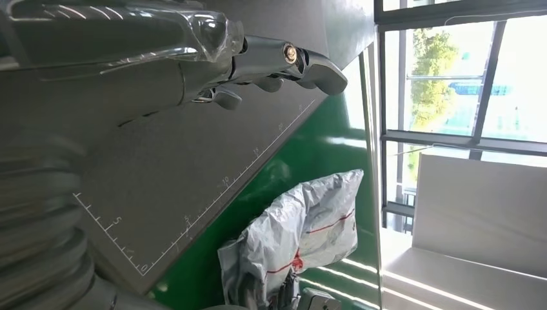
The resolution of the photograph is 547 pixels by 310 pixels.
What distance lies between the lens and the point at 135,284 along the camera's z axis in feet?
0.647

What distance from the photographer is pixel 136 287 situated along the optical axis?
7.80 inches
